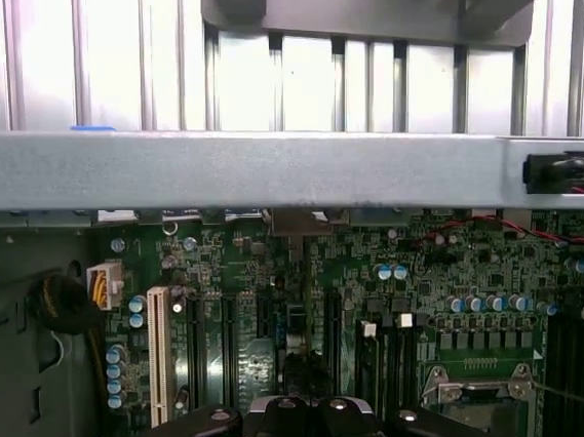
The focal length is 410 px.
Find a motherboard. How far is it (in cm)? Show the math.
Position in the image: (425, 310)
Edges: (106, 322), (546, 329)
Apparent size = √((546 - 106)² + (329 - 322)²) = 440 px
Actual size ≈ 27.1 cm
Depth = focal length · actual size / apparent size = 410 · 27.1 / 440 = 25.3 cm
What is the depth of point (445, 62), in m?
0.26
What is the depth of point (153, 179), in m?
0.09
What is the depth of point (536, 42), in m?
0.26
